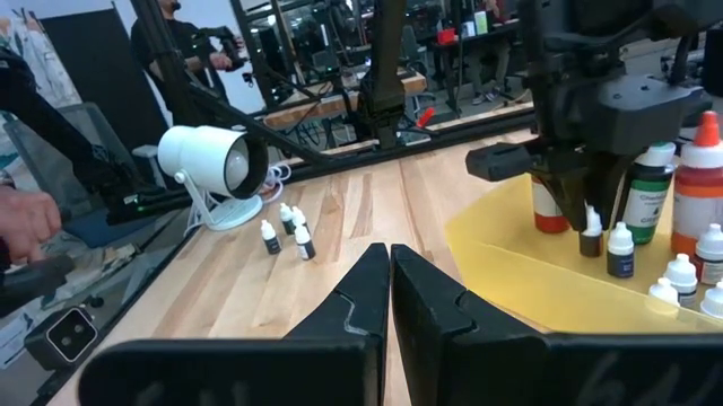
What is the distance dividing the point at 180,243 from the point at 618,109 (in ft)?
2.08

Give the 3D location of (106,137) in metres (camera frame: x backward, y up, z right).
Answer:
(-2.108, 0.373, -1.464)

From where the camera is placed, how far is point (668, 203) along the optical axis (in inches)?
13.86

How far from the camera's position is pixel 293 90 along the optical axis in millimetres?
2007

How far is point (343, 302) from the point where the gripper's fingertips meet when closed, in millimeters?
42

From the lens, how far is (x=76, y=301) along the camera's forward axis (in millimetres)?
2246

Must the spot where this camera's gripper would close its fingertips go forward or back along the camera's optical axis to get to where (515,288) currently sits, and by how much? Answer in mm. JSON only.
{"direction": "forward", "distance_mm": 179}

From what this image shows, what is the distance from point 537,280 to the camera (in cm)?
26.3

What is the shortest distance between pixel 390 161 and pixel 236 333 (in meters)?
0.46

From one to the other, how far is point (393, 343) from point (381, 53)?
0.46 metres

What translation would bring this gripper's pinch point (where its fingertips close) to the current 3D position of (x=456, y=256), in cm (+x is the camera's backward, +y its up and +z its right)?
(-21.8, -3.1, 7.6)

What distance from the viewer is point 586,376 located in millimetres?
35

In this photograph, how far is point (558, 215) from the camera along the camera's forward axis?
376 millimetres

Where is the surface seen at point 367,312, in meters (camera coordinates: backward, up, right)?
(-0.065, -0.020, 0.001)

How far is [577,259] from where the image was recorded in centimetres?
34.1

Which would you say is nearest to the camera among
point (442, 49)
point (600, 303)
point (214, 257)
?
point (600, 303)

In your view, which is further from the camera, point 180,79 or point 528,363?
point 180,79

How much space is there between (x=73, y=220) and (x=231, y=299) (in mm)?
2110

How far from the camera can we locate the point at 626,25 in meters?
0.23

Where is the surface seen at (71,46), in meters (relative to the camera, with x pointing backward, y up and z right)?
(-2.550, 1.086, -2.019)

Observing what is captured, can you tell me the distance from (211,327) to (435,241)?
26.4 centimetres

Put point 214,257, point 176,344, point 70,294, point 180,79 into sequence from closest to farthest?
point 176,344, point 214,257, point 180,79, point 70,294

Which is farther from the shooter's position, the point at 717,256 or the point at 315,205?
the point at 315,205

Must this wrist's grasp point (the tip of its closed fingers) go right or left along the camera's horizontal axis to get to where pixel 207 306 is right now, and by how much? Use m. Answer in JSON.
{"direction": "left", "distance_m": 0.188}

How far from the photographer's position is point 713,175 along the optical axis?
271mm

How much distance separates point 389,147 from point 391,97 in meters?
0.11
